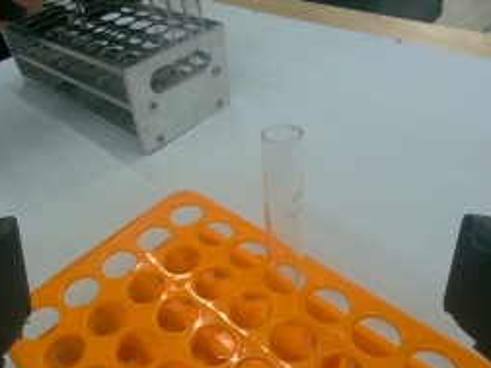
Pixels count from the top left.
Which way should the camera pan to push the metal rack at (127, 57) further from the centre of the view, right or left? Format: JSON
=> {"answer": "right"}
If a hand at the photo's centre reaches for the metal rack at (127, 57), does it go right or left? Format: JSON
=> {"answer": "left"}
